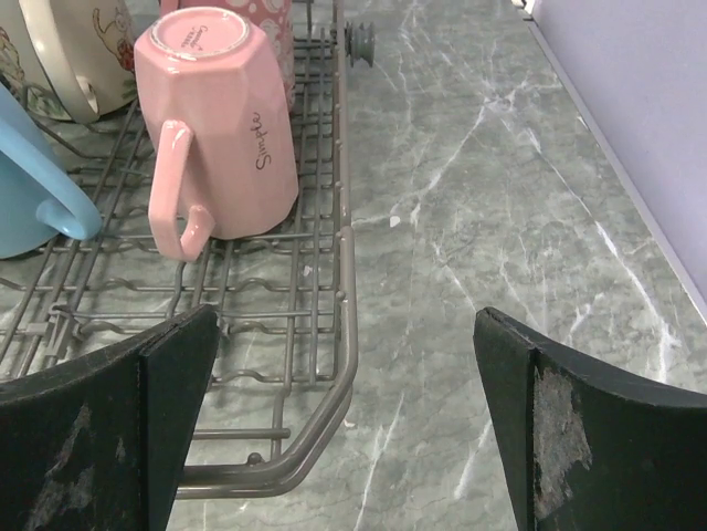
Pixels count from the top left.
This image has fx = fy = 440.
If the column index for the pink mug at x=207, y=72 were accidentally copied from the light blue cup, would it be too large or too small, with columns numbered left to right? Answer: too small
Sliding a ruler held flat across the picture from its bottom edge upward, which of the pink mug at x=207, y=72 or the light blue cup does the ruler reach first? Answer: the light blue cup
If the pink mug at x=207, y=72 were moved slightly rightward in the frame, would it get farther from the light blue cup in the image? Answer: yes
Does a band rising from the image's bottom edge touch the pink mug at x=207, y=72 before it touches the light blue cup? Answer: no
